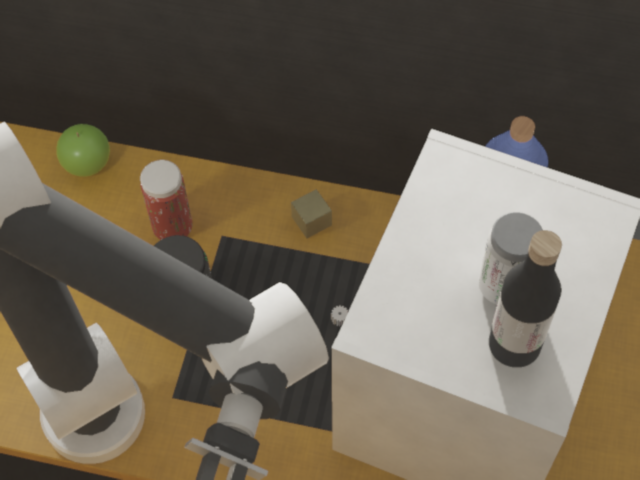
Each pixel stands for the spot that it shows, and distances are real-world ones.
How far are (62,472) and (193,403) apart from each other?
83.4cm

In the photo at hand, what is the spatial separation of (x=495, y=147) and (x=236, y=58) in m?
0.673

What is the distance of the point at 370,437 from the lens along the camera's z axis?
1.527 m

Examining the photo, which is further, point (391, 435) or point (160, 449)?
point (160, 449)

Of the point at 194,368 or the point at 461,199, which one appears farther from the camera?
the point at 194,368

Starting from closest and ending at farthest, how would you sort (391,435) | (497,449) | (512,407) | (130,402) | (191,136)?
(512,407) < (497,449) < (391,435) < (130,402) < (191,136)

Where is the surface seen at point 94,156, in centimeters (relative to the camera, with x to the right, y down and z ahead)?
(-34.6, -12.8, 180.4)

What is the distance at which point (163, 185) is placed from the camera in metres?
1.676

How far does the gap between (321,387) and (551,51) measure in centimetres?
66.1

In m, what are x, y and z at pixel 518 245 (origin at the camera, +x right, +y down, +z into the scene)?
(0.212, 0.006, 1.255)

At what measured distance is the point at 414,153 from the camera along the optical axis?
87.11 inches

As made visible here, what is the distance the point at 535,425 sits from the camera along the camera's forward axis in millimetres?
1282

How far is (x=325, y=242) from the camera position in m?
1.792

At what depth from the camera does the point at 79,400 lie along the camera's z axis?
149.8 centimetres

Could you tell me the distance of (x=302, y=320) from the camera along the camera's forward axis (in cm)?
132.1

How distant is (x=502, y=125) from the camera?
207.6cm

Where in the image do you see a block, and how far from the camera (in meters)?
(311, 213), 1.765 meters

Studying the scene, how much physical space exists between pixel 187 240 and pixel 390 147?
66.7 centimetres

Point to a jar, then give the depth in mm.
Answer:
[166,199], 1685 mm
